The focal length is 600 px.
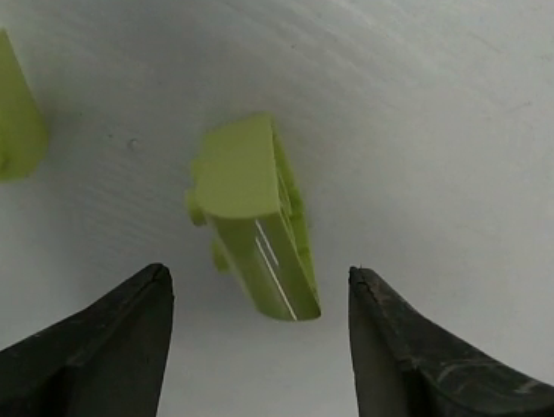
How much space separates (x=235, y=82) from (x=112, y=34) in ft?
0.10

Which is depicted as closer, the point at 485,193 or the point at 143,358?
the point at 143,358

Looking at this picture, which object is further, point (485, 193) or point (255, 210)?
point (485, 193)

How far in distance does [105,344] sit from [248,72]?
3.26 inches

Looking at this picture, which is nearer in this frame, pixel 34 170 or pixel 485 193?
pixel 34 170

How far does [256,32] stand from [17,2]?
56 mm

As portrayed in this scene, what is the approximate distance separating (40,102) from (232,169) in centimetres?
5.6

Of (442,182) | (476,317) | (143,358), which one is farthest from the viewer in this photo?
(476,317)

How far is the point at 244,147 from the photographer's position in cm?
14.4

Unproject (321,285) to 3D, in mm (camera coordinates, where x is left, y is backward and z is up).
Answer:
(-14, -193, -25)

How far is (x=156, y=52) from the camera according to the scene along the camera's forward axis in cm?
14.7

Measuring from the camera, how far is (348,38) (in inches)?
5.82

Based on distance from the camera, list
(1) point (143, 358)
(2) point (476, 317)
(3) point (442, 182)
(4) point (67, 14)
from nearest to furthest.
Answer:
(1) point (143, 358) < (4) point (67, 14) < (3) point (442, 182) < (2) point (476, 317)

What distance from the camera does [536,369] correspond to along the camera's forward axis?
0.22 meters

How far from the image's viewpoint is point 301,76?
153 millimetres

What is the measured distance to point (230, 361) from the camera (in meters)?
0.21

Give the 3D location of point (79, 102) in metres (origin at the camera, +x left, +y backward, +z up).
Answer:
(0.051, -0.153, 0.027)

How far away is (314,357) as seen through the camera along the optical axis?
0.21m

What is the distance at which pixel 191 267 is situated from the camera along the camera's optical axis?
185 mm

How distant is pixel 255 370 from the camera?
0.21m

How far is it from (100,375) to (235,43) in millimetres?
88

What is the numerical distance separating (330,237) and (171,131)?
0.06 metres

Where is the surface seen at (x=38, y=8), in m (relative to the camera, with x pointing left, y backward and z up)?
(0.056, -0.139, 0.047)
